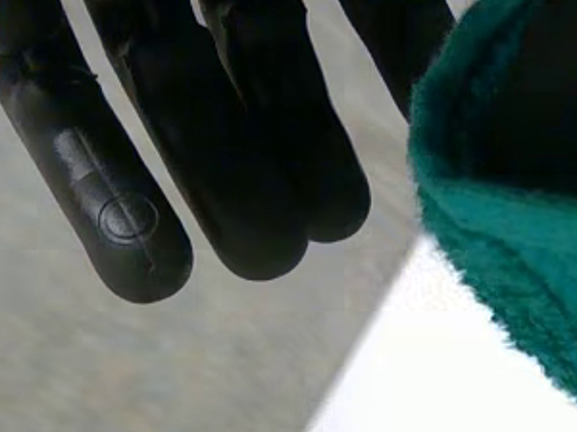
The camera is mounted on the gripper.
**How far away from the viewer does the point at (x=247, y=398) sit? Use a full sentence.**
The depth of the point at (x=247, y=398) is 72.5 cm.

**Is the point at (x=60, y=233) out past 200 cm from the camera?**
no

**What's the straight distance from the point at (x=112, y=379) over to the point at (x=341, y=306)? Use a full sentence.**
The actual distance between the point at (x=112, y=379) and the point at (x=341, y=306) is close to 22.9 cm.

**What's the distance to the point at (x=112, y=379) from the camera position? Use a full sentence.**
Measured from the camera, the point at (x=112, y=379) is 69.0 cm away.

**How far away from the viewer does the point at (x=289, y=413) sit? Use a full sentence.**
The depth at the point at (x=289, y=413) is 73.7 cm.

